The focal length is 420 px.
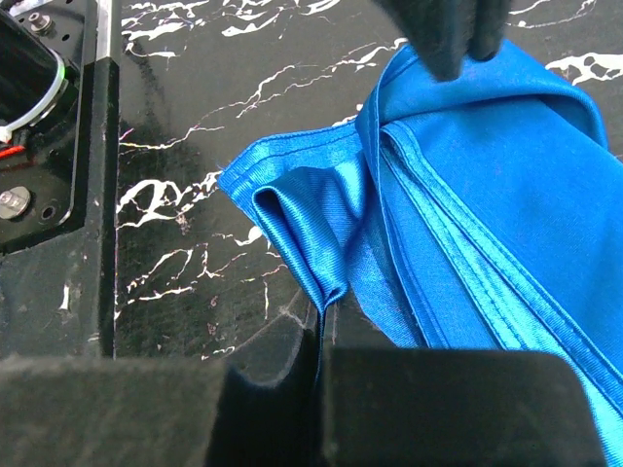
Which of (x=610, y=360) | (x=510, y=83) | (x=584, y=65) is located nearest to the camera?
(x=610, y=360)

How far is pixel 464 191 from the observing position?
158 millimetres

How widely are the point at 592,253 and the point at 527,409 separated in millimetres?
134

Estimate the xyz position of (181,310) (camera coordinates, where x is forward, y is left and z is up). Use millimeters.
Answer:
(190, 56, -34)

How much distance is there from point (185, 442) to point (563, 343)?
0.13 metres

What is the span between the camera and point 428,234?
0.16 metres

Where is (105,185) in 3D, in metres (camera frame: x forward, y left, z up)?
(0.241, 0.112, 0.026)

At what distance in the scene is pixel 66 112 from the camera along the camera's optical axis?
0.868 feet

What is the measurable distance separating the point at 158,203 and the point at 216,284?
59 millimetres

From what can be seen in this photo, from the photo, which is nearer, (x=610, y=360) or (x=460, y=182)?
(x=610, y=360)

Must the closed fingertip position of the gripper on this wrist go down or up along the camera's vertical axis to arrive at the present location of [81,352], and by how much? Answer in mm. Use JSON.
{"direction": "down", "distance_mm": 35}

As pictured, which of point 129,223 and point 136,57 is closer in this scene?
point 129,223

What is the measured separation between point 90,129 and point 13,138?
0.04 metres

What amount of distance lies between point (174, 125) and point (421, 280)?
16.5 cm

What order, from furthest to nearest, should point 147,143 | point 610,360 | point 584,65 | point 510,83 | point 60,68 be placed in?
point 60,68 → point 147,143 → point 584,65 → point 510,83 → point 610,360

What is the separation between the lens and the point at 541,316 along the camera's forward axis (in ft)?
0.44

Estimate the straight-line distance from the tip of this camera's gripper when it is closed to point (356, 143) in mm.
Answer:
61

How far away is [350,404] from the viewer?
3.3 centimetres

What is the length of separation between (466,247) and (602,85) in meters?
0.10

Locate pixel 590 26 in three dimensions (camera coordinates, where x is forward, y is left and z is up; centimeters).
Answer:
(18.5, -13.0, 9.7)

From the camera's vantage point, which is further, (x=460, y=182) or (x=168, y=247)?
(x=168, y=247)

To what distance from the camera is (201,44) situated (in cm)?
26.2

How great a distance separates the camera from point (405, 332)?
0.473 ft

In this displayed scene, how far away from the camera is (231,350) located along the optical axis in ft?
0.57

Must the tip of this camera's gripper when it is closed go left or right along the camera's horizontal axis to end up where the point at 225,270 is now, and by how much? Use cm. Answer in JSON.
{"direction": "left", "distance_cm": 4.3}

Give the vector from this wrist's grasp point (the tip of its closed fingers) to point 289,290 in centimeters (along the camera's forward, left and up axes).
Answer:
(2.9, 1.4, -0.5)

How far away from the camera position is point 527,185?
0.15 metres
